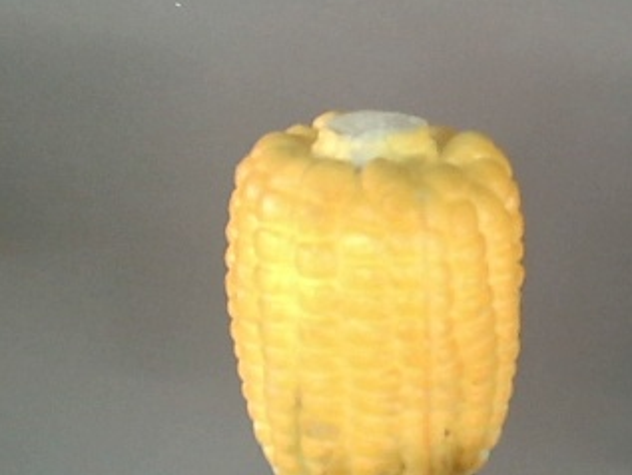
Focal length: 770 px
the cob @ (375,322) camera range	11.4 centimetres
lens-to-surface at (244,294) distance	12.3 centimetres
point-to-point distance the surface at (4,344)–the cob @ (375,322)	35.1 centimetres
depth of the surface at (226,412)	41.5 centimetres
